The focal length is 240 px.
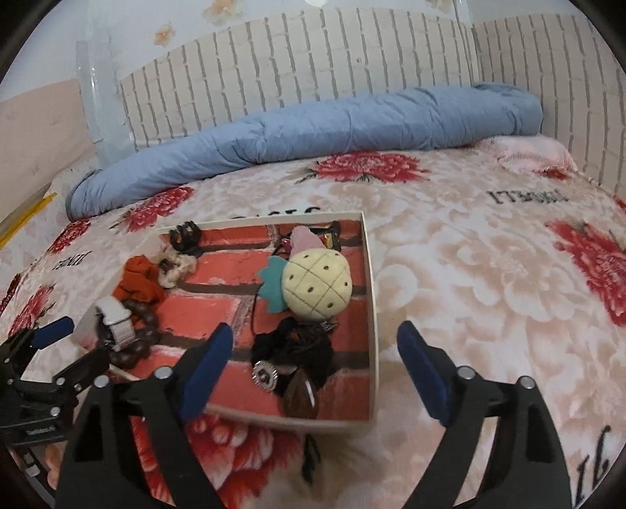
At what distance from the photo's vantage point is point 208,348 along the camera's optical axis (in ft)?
0.28

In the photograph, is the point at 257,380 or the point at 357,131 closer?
the point at 257,380

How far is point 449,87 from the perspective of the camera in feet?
1.90

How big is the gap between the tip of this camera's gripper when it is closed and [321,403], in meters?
0.07

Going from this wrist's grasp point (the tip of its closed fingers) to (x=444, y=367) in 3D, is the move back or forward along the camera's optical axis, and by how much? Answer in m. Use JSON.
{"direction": "back", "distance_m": 0.059}

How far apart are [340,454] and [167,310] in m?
0.23

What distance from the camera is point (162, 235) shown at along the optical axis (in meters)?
0.34

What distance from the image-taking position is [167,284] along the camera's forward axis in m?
0.25

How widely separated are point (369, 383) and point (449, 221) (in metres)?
0.24

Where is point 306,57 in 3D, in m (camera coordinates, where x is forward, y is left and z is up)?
(0.774, 0.031, 0.855)

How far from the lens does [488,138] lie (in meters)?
0.53

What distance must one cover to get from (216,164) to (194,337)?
0.59 meters

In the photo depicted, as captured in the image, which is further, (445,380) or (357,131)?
(357,131)

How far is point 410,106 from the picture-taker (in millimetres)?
577

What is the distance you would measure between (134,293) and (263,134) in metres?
0.56

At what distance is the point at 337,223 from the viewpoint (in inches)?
11.56

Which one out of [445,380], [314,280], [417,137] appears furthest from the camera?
[417,137]

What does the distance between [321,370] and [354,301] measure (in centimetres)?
8.0

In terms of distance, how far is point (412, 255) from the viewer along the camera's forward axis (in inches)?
9.75

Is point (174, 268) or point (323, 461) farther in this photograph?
point (174, 268)

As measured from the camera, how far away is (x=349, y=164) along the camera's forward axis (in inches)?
21.49

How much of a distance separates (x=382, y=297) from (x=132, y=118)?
1415 millimetres

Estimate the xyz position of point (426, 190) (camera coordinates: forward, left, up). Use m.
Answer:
(0.376, -0.196, 0.116)

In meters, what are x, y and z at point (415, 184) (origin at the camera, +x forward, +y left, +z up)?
(0.402, -0.187, 0.134)

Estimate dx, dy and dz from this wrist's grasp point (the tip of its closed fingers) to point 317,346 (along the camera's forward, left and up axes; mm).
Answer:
(34, -1, -27)

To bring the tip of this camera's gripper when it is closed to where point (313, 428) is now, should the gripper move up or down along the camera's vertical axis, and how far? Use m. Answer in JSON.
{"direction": "down", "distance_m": 0.065}

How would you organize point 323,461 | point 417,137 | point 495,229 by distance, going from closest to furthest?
point 323,461, point 495,229, point 417,137
